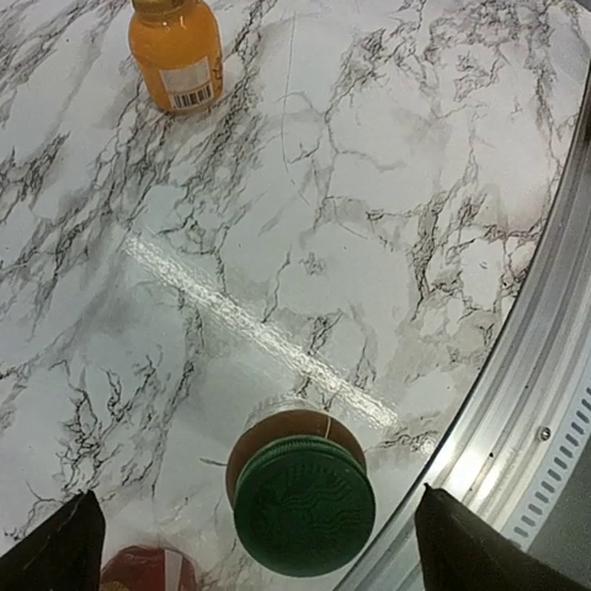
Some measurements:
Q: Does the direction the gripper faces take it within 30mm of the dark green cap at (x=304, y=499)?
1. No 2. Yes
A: 2. Yes
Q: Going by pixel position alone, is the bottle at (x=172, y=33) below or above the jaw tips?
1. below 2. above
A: 2. above
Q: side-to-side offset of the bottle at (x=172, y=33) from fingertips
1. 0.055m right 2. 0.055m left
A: 2. 0.055m left
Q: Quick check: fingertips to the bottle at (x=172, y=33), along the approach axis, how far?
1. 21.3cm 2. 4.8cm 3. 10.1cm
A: 1. 21.3cm
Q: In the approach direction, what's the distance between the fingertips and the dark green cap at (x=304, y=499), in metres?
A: 0.010m
